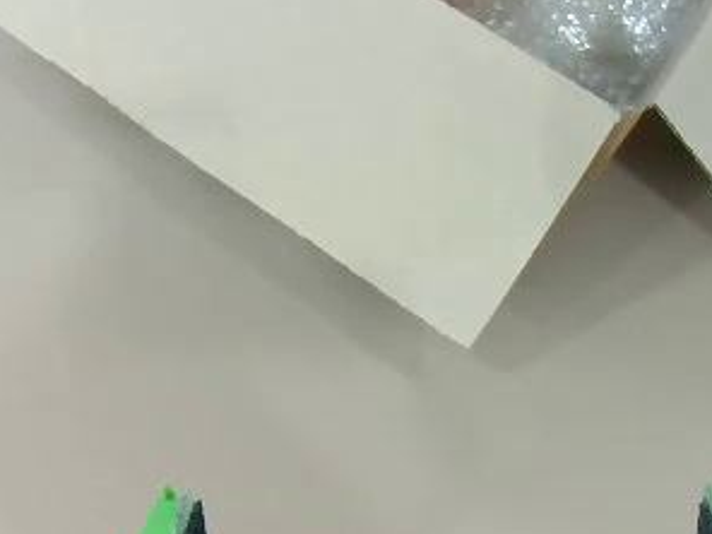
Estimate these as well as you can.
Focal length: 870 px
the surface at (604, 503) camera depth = 16.1 inches
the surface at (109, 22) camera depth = 16.6 inches
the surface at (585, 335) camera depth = 16.6 inches
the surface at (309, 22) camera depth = 14.8 inches
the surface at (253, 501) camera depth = 16.8 inches
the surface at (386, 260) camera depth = 15.8 inches
